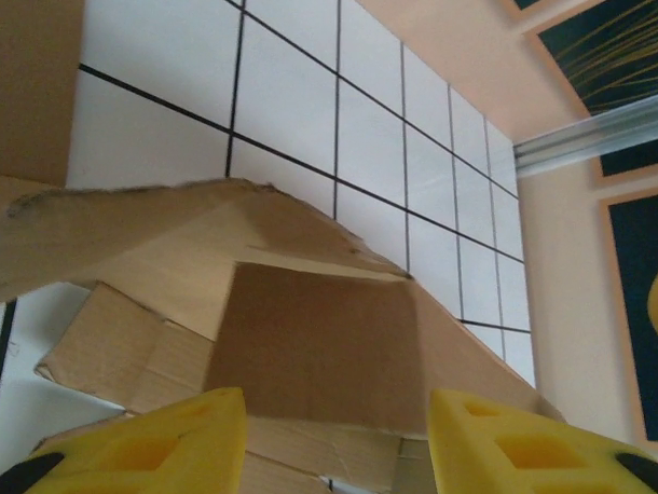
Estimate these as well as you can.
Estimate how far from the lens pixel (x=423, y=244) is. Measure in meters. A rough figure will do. 0.43 m
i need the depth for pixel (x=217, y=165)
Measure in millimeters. 272 mm
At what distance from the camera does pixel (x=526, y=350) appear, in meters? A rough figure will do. 0.57 m
